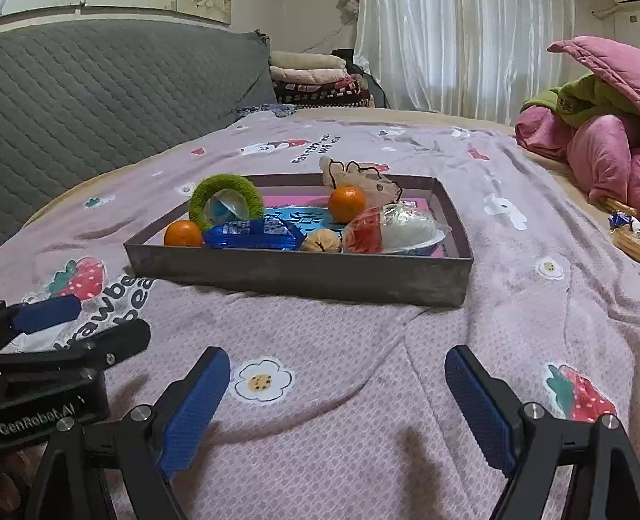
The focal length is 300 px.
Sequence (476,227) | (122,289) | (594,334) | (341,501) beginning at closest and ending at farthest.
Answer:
(341,501), (594,334), (122,289), (476,227)

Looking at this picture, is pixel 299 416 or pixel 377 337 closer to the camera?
pixel 299 416

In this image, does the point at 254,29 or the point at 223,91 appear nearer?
the point at 223,91

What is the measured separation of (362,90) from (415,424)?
2217mm

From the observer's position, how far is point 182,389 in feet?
0.27

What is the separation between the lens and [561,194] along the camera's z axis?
1.258 ft

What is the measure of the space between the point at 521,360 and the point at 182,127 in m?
1.24

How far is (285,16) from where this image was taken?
2210 millimetres

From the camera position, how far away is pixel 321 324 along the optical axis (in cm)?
19.4

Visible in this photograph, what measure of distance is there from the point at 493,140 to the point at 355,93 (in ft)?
4.51

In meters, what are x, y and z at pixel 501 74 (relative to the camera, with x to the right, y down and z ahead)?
(1.626, -1.726, 1.999)

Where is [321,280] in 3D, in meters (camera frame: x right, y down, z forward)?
(0.001, 0.014, 0.211)

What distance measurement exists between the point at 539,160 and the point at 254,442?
2.892ft

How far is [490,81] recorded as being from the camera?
6.762 ft

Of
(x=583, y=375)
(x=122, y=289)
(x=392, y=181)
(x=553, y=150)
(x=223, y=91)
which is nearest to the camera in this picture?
(x=583, y=375)

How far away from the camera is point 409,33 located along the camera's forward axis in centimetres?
204.9

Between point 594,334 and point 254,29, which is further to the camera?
point 254,29

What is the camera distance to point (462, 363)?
0.09 metres

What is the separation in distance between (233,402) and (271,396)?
0.073ft

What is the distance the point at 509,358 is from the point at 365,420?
9.2 centimetres

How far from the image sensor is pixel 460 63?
6.803 feet

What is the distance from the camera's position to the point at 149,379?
0.528 feet

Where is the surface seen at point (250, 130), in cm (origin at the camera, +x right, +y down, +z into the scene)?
(-23.2, -42.1, 90.2)
